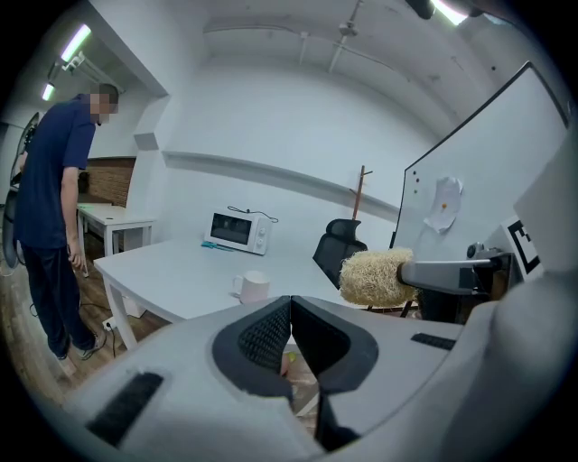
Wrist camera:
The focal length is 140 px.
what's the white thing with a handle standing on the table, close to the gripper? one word Mug
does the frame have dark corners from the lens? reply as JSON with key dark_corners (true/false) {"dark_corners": true}
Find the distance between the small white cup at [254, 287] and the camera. 36.2 cm
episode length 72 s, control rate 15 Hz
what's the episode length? 72 s
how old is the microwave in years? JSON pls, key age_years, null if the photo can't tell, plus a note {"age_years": null, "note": "can't tell the microwave's age from a photo"}
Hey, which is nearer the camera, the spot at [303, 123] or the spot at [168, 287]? The spot at [168, 287]
